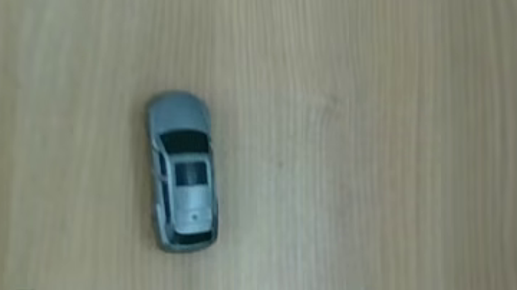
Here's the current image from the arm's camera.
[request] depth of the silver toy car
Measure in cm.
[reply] 22.5
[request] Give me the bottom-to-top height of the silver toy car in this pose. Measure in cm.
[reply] 2.2
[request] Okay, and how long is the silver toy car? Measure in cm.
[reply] 6.6
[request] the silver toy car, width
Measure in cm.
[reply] 2.4
